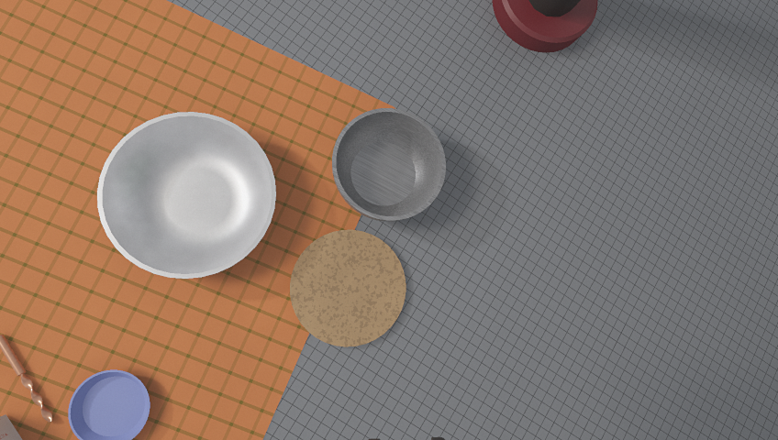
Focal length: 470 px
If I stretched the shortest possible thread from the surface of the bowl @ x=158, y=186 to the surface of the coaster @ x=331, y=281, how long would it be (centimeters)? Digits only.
3.6
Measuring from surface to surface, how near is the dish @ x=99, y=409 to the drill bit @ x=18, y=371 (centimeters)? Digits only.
1.3
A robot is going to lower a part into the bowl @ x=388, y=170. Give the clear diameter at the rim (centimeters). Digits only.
7.8
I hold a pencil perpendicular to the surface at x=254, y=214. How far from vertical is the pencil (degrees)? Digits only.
43
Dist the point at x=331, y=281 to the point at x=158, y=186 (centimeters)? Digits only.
14.5
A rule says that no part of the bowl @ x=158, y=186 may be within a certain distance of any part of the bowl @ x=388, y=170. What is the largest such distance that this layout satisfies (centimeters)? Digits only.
4.1
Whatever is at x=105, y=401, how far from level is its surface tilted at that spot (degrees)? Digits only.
0
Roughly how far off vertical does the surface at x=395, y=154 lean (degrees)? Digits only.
90
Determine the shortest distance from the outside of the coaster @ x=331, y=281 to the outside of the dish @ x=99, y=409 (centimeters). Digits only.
11.0
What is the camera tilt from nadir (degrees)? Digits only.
12
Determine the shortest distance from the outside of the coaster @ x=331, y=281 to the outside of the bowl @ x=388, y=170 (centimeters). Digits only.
1.5
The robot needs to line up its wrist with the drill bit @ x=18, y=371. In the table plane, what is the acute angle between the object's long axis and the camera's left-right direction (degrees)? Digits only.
57
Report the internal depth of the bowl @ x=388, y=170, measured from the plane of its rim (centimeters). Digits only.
3.3
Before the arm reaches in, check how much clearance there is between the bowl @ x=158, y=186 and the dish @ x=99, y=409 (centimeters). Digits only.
7.2
